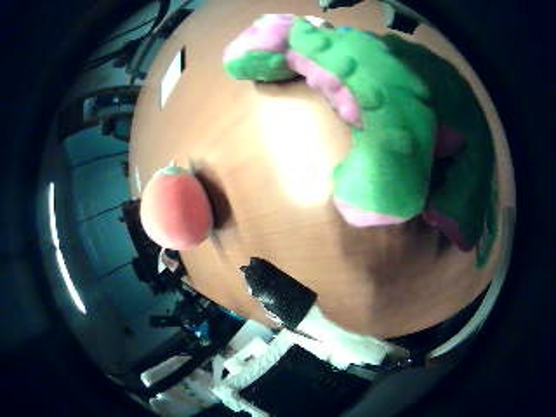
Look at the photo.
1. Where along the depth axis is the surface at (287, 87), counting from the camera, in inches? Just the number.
3.8
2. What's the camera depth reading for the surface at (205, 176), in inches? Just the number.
7.2
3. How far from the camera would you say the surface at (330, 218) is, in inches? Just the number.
4.5
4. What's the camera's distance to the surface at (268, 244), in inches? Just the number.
6.3
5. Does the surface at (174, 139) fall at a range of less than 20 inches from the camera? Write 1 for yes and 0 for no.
1
